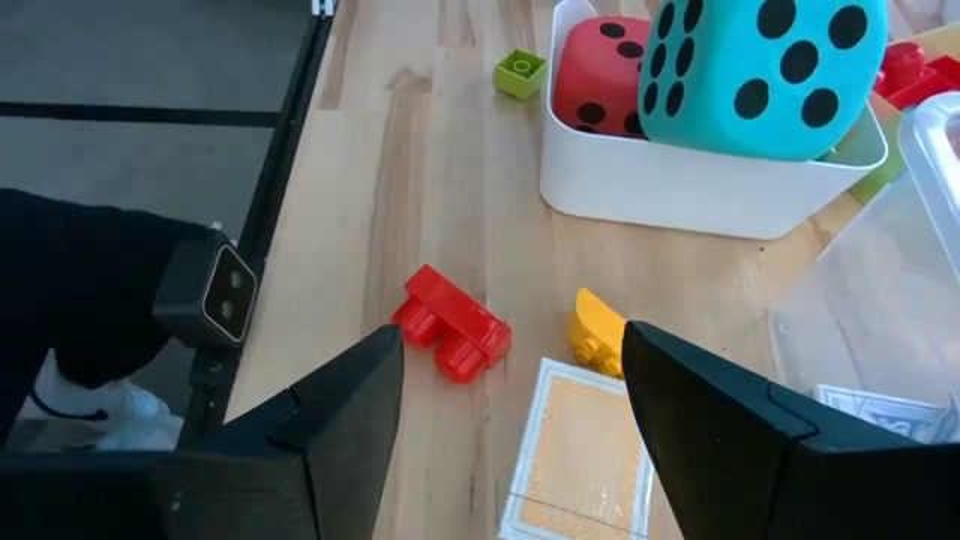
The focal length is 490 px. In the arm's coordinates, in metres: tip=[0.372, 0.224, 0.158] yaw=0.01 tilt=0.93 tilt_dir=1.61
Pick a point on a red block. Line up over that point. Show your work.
Red block: at (452, 321)
Going straight down, the gripper lands at: (509, 475)
Gap right in the picture ~ -0.028 m
Gap up in the picture ~ 0.073 m
Picture right, in the arm's axes = (cos(yaw), sin(yaw)) = (cos(0.01), sin(0.01)) = (1.000, 0.010)
Picture up, in the arm's axes = (-sin(yaw), cos(yaw)) = (-0.010, 1.000)
Move = gap right * picture right + gap up * picture up = -0.028 * (1.000, 0.010) + 0.073 * (-0.010, 1.000) = (-0.029, 0.073) m
Target = tip + move = (0.372, 0.224) + (-0.029, 0.073) = (0.343, 0.297) m
Distance to move = sqrt((-0.029)**2 + 0.073**2) = 0.079 m
Lined up before moving (within 0.02 m)? 0.079 >= 0.02, so no
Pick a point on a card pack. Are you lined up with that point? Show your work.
Card pack: at (578, 452)
Going straight down, the gripper lands at: (509, 475)
Gap right in the picture ~ 0.034 m
Gap up in the picture ~ 0.012 m
Picture right, in the arm's axes = (cos(yaw), sin(yaw)) = (cos(0.01), sin(0.01)) = (1.000, 0.010)
Picture up, in the arm's axes = (-sin(yaw), cos(yaw)) = (-0.010, 1.000)
Move = gap right * picture right + gap up * picture up = 0.034 * (1.000, 0.010) + 0.012 * (-0.010, 1.000) = (0.034, 0.012) m
Target = tip + move = (0.372, 0.224) + (0.034, 0.012) = (0.406, 0.236) m
Distance to move = sqrt(0.034**2 + 0.012**2) = 0.036 m
Lined up (within 0.02 m)? 0.036 >= 0.02, so no
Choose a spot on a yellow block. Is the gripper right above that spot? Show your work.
Yellow block: at (599, 333)
Going straight down, the gripper lands at: (509, 475)
Gap right in the picture ~ 0.050 m
Gap up in the picture ~ 0.070 m
Picture right, in the arm's axes = (cos(yaw), sin(yaw)) = (cos(0.01), sin(0.01)) = (1.000, 0.010)
Picture up, in the arm's axes = (-sin(yaw), cos(yaw)) = (-0.010, 1.000)
Move = gap right * picture right + gap up * picture up = 0.050 * (1.000, 0.010) + 0.070 * (-0.010, 1.000) = (0.049, 0.071) m
Target = tip + move = (0.372, 0.224) + (0.049, 0.071) = (0.421, 0.295) m
Distance to move = sqrt(0.049**2 + 0.071**2) = 0.086 m
Lined up (within 0.02 m)? 0.086 >= 0.02, so no
